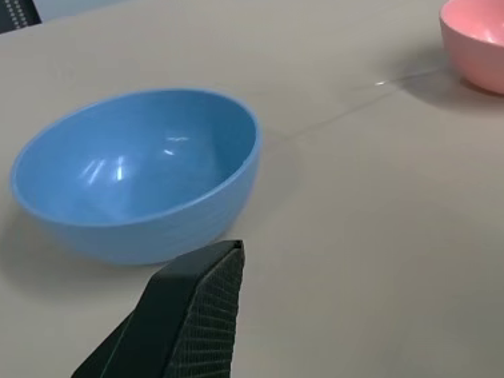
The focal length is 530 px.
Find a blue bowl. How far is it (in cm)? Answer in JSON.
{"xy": [135, 172], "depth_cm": 33.6}
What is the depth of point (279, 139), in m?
0.388
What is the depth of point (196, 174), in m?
0.336
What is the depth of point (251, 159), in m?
0.272
